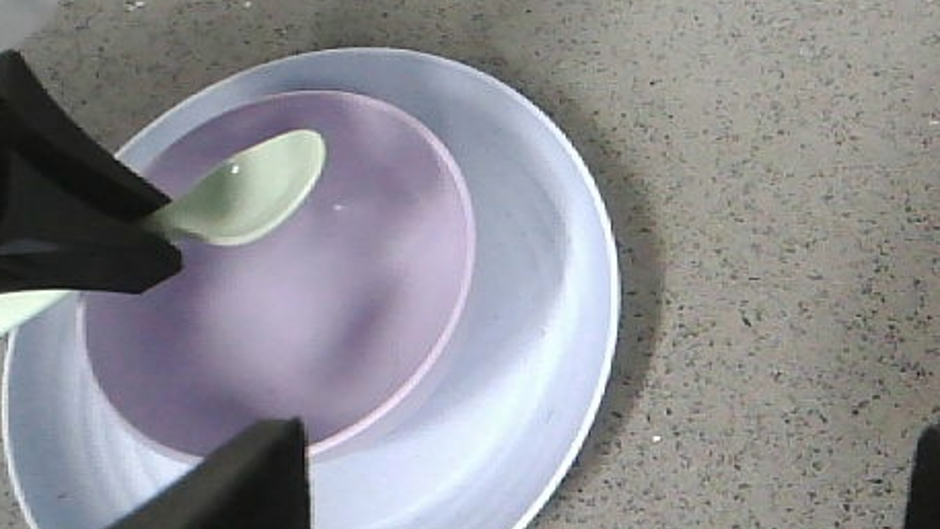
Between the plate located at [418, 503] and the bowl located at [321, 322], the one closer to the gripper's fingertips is the plate.
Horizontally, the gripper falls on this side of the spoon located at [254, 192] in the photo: right
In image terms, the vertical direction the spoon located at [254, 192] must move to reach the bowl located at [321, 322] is down.
